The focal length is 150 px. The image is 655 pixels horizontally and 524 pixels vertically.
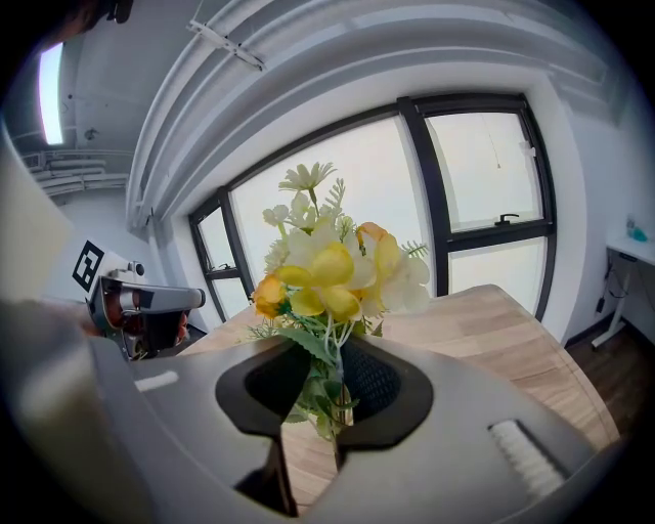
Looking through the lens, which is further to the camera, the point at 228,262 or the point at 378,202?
the point at 228,262

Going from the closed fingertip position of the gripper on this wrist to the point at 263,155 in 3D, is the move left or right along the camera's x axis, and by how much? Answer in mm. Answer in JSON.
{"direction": "left", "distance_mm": 495}

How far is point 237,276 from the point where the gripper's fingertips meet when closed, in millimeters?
1745

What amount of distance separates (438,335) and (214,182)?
184.5cm

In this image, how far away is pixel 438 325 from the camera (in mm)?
424

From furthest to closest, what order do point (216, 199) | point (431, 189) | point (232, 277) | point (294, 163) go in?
1. point (232, 277)
2. point (216, 199)
3. point (294, 163)
4. point (431, 189)

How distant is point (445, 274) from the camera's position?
2.531ft

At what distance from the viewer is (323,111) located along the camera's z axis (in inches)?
27.84

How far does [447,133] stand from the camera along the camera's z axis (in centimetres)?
64.3

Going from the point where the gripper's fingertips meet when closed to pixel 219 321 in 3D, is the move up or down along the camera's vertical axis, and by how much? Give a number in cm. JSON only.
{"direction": "down", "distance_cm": 91.6}

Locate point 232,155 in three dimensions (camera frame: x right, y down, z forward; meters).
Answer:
(-0.668, -0.708, 0.879)

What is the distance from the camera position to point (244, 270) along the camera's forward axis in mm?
1452

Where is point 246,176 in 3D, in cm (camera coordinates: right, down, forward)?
(-72.8, -70.6, 120.8)

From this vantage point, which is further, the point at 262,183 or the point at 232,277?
the point at 232,277

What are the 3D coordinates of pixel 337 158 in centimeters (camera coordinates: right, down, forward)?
(7.0, -66.7, 95.8)

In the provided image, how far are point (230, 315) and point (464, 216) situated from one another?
2.734 metres

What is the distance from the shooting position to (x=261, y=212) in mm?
1304

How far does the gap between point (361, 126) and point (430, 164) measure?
1.703ft

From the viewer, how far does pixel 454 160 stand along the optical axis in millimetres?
678

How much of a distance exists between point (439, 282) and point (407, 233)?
0.360m

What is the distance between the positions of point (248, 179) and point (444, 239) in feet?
5.319

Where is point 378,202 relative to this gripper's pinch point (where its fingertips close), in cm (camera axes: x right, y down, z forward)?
(33.4, -39.2, 82.7)

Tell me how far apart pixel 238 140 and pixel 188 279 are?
1.814 metres

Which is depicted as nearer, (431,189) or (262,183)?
(431,189)

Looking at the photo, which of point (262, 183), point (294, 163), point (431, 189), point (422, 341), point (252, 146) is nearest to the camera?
point (422, 341)

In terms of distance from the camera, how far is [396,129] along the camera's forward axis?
77.1 centimetres

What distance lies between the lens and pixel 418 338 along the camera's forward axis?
40.9 centimetres
